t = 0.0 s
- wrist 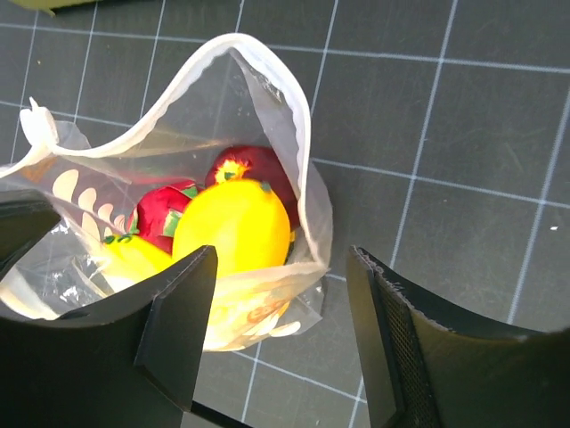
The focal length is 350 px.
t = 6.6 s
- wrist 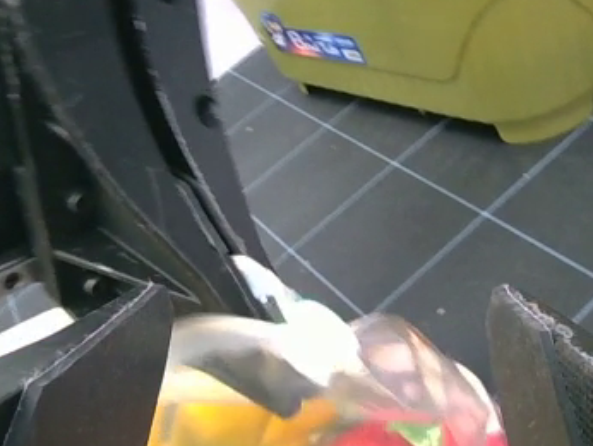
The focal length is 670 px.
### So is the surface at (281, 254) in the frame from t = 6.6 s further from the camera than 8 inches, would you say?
yes

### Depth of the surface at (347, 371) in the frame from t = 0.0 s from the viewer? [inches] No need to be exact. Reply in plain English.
I'd say 13 inches.

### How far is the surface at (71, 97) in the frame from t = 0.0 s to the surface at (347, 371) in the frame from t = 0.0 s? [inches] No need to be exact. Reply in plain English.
It's about 19 inches.

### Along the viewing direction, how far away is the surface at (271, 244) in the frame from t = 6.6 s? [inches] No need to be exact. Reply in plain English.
It's roughly 21 inches from the lens.

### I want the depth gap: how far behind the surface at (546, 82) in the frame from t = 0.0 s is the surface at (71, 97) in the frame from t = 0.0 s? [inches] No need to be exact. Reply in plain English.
The surface at (71, 97) in the frame from t = 0.0 s is 6 inches farther back.

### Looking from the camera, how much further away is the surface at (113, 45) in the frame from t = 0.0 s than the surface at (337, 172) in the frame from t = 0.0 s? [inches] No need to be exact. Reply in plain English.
Just about 3 inches.

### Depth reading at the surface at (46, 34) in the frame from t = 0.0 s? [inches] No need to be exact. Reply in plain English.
I'd estimate 18 inches.

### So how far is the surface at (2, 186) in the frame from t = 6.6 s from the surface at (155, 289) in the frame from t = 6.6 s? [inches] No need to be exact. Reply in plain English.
That's roughly 3 inches.

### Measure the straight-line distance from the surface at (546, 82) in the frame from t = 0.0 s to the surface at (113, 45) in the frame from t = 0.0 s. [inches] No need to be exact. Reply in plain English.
Looks like 18 inches.

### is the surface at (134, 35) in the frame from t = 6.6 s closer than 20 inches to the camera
yes

